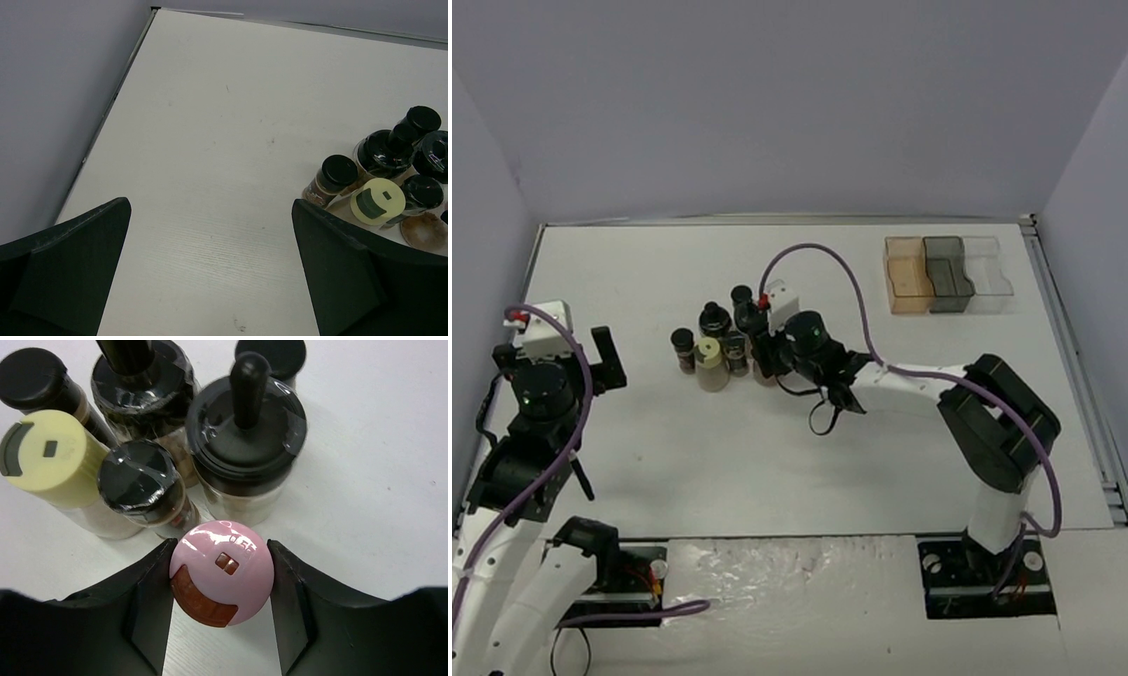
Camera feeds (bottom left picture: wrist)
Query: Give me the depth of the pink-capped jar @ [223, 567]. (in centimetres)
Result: approximately 11.6 centimetres
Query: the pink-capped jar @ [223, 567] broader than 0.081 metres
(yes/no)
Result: no
